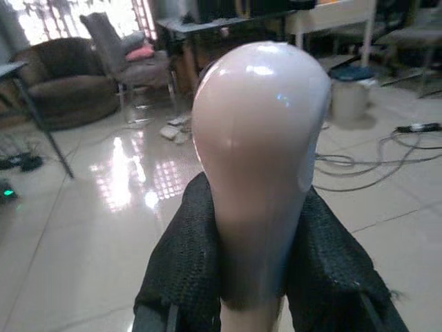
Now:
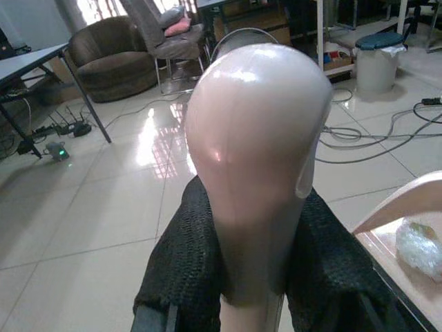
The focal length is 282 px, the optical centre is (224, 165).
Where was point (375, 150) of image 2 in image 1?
[372, 176]
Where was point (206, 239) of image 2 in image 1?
on the gripper
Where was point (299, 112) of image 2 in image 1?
moved
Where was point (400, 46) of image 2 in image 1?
[373, 79]
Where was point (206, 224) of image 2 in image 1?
on the gripper
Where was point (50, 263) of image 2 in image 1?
out of view
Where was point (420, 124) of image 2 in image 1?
[405, 150]
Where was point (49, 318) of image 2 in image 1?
out of view
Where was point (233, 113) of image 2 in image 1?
moved
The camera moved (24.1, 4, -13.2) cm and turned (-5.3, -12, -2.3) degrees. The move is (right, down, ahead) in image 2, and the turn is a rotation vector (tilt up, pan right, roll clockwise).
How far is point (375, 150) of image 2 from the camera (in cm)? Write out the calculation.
In image 1: (372, 176)
Lens distortion: small
Without the rotation = (372, 176) rotated by (5.3, 12, 2.3) degrees = (458, 158)
Shift in x = 458 − 375 = 83 px
Pixels from centre = 458 − 224 = 234 px
Depth = (focal length × move right − pixels from centre × move ahead) ÷ shift = (282 × 24.1 − 234 × (-13.2)) ÷ 83 = (6796.2 − (-3088.8)) ÷ 83 = 9885 ÷ 83 = 119.1 cm
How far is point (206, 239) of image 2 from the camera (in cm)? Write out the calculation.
In image 1: it moves with the camera, so can't triangulate
Estimated depth ≈ 6.2 cm
